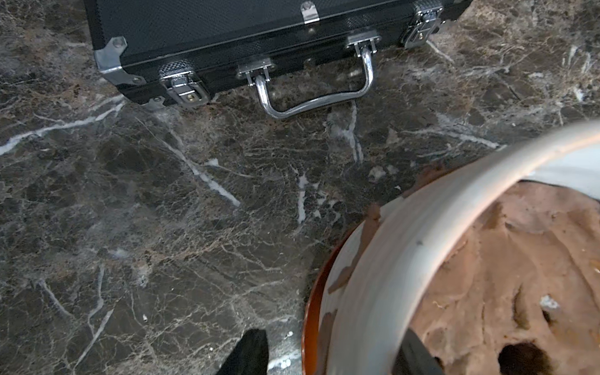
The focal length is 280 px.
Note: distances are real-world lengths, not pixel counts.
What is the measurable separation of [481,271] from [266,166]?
17.8 cm

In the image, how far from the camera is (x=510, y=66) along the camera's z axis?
25.5 cm

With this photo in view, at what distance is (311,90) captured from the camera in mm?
258

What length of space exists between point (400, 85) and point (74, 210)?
0.974 ft

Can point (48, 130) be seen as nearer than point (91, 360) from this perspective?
No

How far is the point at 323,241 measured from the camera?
0.782 feet

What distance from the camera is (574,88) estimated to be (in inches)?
9.83

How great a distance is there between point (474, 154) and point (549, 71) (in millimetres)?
118

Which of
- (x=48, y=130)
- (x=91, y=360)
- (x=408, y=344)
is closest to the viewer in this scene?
(x=408, y=344)

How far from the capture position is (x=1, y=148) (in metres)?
0.26

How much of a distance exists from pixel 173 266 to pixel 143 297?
30 mm

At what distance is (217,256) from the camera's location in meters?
0.24

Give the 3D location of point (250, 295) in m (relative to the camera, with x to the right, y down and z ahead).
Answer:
(-0.039, 0.081, 0.234)

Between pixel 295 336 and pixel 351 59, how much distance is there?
234mm

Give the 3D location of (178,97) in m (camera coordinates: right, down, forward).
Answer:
(-0.095, -0.067, 0.234)

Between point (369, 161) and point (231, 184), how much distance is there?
0.12 m

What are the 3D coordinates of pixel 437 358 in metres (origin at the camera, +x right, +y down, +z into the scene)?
(0.062, 0.072, 0.121)

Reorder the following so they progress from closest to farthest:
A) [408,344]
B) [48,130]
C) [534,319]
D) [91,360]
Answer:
[408,344] < [534,319] < [91,360] < [48,130]

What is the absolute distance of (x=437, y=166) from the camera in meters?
0.24

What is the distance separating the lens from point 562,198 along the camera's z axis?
0.13 m

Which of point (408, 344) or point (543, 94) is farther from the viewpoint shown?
point (543, 94)

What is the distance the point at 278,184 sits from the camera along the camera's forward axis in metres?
0.25

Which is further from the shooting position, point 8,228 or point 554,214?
point 8,228
